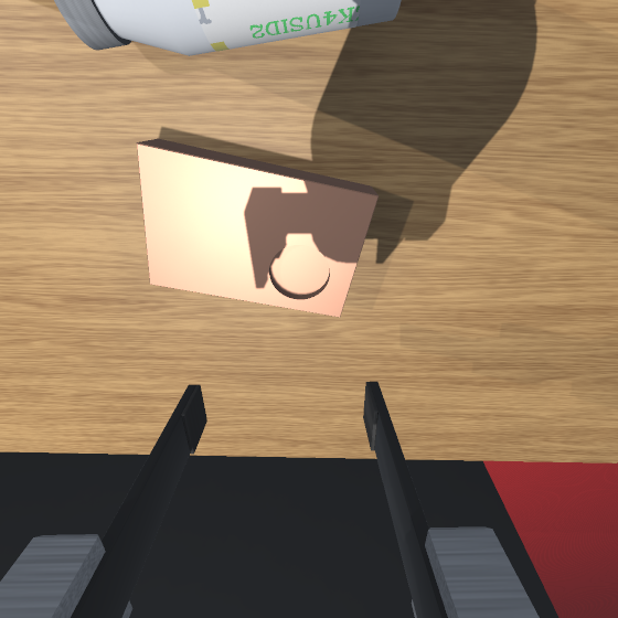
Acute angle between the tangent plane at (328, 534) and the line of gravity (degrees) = 0
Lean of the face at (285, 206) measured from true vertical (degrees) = 90
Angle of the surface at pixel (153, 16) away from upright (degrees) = 49
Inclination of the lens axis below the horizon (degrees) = 57
